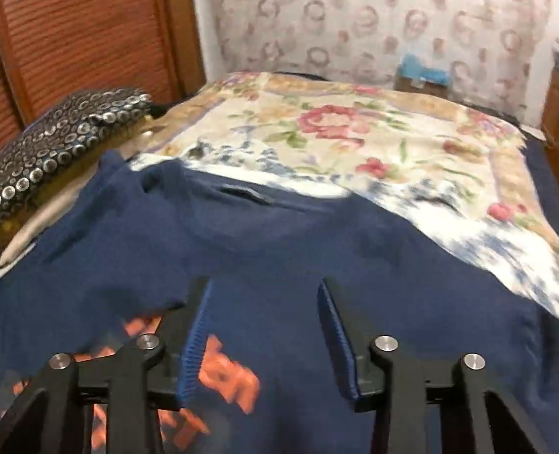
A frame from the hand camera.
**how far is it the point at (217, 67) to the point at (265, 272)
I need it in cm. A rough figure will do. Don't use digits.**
two hundred twenty-four centimetres

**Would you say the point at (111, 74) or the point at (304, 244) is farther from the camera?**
the point at (111, 74)

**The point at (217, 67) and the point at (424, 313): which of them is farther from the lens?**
the point at (217, 67)

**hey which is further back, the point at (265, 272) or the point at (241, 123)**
the point at (241, 123)

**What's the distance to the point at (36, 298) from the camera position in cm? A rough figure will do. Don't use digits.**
twenty-one centimetres

